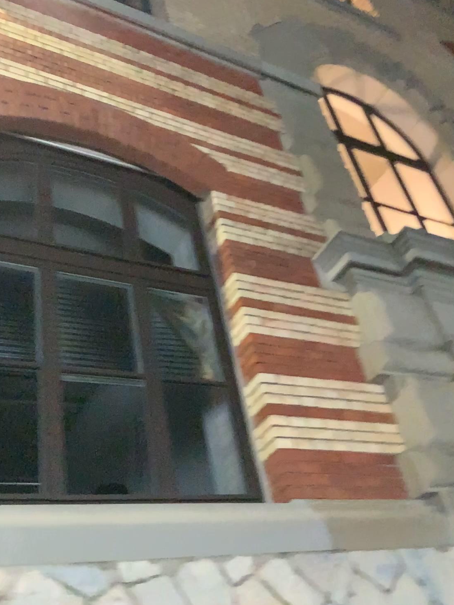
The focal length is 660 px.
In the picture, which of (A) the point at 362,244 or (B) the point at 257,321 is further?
(A) the point at 362,244

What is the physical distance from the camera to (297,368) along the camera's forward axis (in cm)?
411

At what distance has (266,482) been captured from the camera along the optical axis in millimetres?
3549

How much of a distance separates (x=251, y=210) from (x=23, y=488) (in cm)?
261

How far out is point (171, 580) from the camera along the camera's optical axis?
274cm

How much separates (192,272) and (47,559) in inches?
96.6

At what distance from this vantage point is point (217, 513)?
305 centimetres

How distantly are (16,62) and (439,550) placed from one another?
4.09 meters

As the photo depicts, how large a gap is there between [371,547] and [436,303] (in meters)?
2.09

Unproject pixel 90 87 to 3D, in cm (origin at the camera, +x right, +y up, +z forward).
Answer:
(-101, 159, 488)

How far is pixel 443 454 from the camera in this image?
4.00 metres

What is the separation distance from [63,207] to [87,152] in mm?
472

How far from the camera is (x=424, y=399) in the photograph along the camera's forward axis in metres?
4.26

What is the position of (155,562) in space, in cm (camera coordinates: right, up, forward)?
(-29, -108, 275)

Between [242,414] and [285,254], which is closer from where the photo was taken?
[242,414]

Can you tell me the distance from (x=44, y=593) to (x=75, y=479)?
938mm

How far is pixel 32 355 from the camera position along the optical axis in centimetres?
354

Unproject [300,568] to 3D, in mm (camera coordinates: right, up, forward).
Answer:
(346, -1244, 3078)

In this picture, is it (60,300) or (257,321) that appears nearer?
(60,300)

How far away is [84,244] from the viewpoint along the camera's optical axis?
421cm

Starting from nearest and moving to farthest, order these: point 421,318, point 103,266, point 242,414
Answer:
point 242,414
point 103,266
point 421,318

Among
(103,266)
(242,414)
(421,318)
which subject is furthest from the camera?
(421,318)

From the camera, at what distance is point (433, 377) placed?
4397 mm
